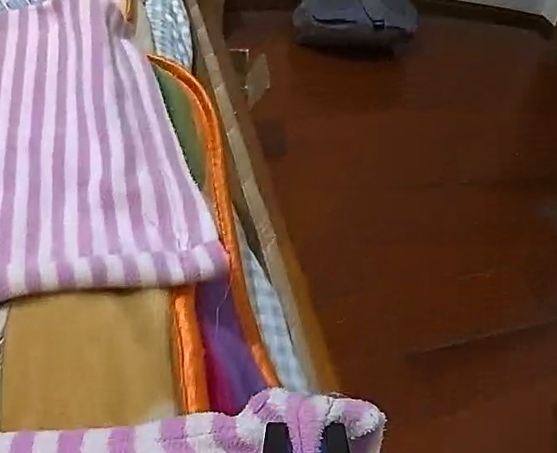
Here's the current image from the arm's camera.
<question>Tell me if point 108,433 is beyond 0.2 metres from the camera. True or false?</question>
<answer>false</answer>
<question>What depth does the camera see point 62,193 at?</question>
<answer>About 0.227 metres.</answer>
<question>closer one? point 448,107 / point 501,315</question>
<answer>That's point 501,315.</answer>
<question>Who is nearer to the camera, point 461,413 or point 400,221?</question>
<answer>Going with point 461,413.</answer>
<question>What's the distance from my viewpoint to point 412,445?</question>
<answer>It's 0.657 metres away.</answer>
